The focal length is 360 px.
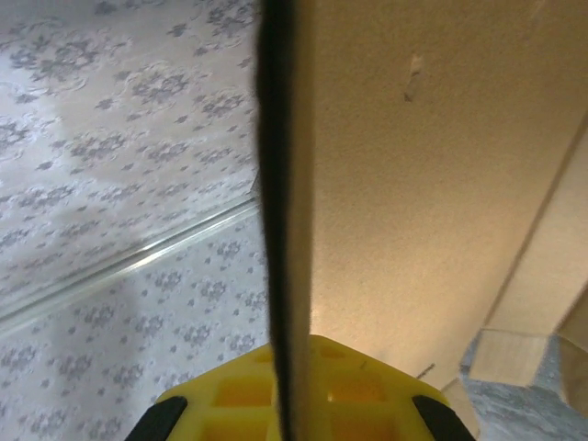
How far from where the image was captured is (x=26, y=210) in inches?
14.26

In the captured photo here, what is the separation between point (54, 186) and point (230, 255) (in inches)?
15.93

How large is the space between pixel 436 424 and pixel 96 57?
0.929 feet

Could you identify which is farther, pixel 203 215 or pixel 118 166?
pixel 203 215

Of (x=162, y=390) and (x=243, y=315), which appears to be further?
(x=243, y=315)

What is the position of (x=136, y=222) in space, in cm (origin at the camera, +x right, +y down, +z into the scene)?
(-24.6, 0.3, 55.5)

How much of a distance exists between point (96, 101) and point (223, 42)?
112 millimetres

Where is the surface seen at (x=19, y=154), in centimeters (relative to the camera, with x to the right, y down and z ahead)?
(-22.2, -5.3, 28.6)

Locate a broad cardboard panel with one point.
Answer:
(413,184)

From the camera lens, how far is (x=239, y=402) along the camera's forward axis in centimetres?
7.4

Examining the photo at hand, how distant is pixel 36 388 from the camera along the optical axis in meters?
0.577

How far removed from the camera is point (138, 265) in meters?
0.668

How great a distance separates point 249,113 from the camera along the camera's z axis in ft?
1.408

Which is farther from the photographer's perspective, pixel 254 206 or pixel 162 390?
pixel 254 206

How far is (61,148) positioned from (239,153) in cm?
25.6

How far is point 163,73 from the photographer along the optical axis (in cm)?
29.1

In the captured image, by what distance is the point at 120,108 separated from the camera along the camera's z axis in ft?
0.988

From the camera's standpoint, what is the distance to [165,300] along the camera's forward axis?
0.669 meters
